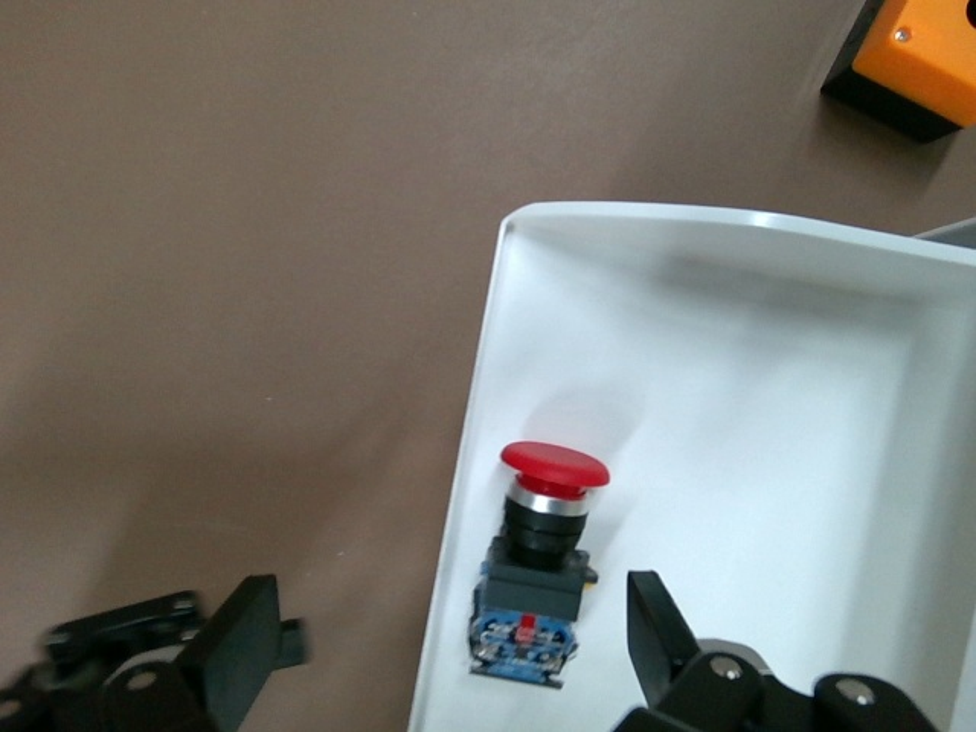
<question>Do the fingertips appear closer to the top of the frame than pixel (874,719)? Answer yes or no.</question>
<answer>yes</answer>
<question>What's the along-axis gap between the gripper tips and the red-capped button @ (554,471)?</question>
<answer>around 1.1 in</answer>
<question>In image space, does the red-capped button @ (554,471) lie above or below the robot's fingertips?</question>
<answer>above</answer>
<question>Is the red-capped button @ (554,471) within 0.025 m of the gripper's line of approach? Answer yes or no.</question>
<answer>no</answer>
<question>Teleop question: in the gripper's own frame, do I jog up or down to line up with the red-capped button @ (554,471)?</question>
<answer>up</answer>
